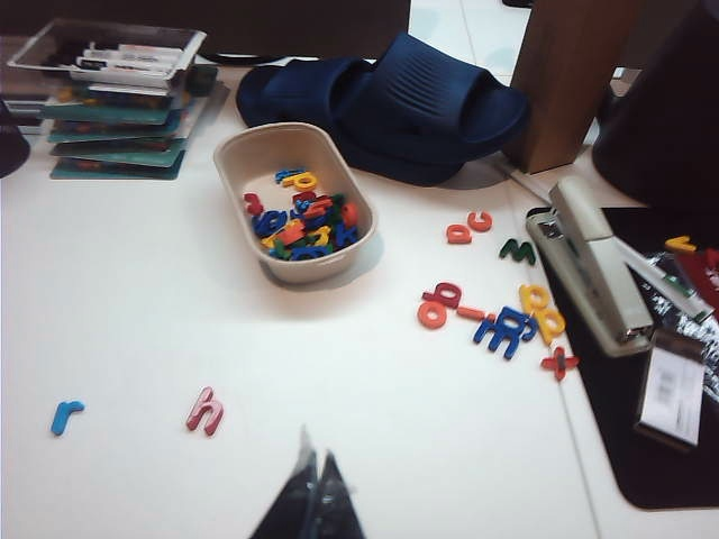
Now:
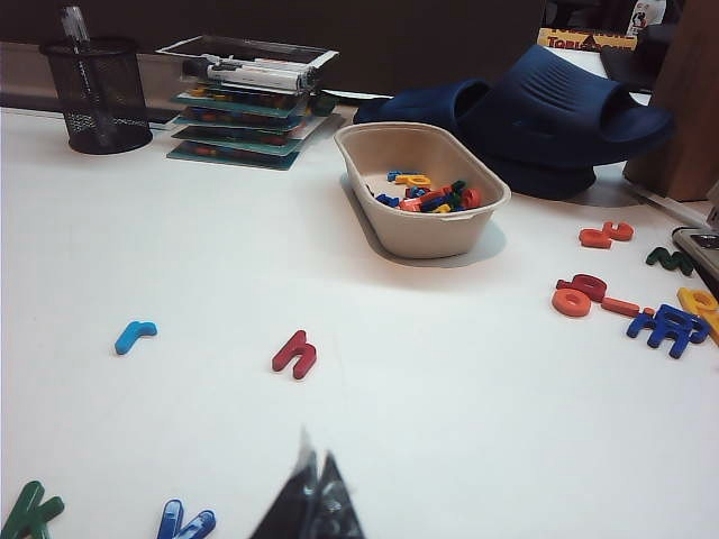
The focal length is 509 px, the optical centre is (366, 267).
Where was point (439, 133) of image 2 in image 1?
[317, 133]
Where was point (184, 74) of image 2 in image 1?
[45, 77]
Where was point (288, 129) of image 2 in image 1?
[168, 133]
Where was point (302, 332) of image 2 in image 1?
[208, 389]
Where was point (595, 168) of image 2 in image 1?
hidden
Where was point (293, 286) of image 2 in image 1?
[197, 334]
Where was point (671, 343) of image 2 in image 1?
[506, 344]
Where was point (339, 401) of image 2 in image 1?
[245, 452]
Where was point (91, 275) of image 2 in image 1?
[9, 352]
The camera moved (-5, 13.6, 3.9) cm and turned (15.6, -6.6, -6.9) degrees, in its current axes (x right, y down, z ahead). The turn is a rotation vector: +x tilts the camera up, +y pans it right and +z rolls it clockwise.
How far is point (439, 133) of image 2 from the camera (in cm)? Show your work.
Same point in image 1: (317, 133)
Lens distortion: small
With the camera's turn undone = (317, 133) rotated by (-15.6, 6.6, 6.9) degrees = (384, 273)
Parallax in y = 273 - 133 = 140 px
Pixels from centre = 273 - 267 = 6 px
Depth = (focal length * move down - pixels from centre * move ahead) / parallax = (509 * 13.6 - 6 * 3.9) / 140 = (6922.4 - 23.4) / 140 = 6899 / 140 = 49.3 cm
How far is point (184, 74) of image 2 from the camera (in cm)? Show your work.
Same point in image 1: (45, 77)
Lens distortion: small
With the camera's turn undone = (45, 77) rotated by (-15.6, 6.6, 6.9) degrees = (153, 201)
Parallax in y = 201 - 74 = 127 px
Pixels from centre = 201 - 267 = -66 px
Depth = (focal length * move down - pixels from centre * move ahead) / parallax = (509 * 13.6 - (-66) * 3.9) / 127 = (6922.4 - (-257.4)) / 127 = 7179.8 / 127 = 56.5 cm
